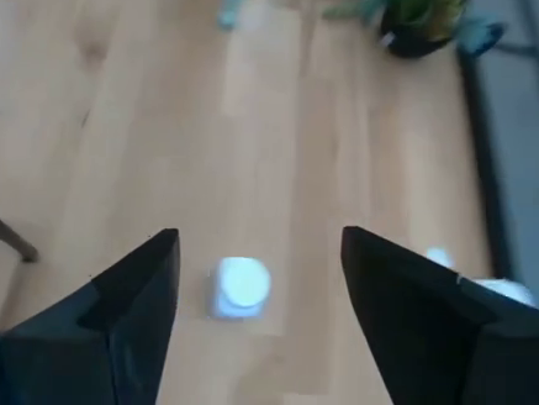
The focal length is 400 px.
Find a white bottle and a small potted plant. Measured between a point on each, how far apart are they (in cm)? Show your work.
White bottle: at (239, 288), depth ≈ 31.8 cm
Small potted plant: at (415, 10), depth ≈ 50.3 cm
Offset in the image plane ≈ 37.5 cm
Depth offset = 50.3 − 31.8 = 18.5 cm
Total distance = √(offset in the image plane² + depth offset²) = √(37.5² + 18.5²) = 41.8 cm
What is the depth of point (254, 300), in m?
0.316
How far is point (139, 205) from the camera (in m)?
0.415
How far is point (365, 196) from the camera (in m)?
0.468
